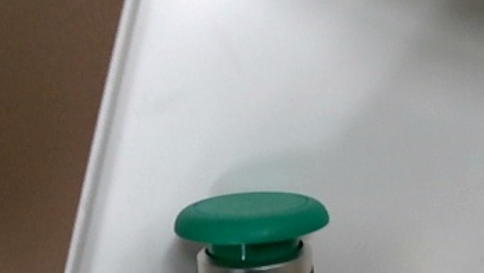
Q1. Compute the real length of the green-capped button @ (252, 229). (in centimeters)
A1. 3.6 cm.

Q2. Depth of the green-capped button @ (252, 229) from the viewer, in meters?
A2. 0.127 m.

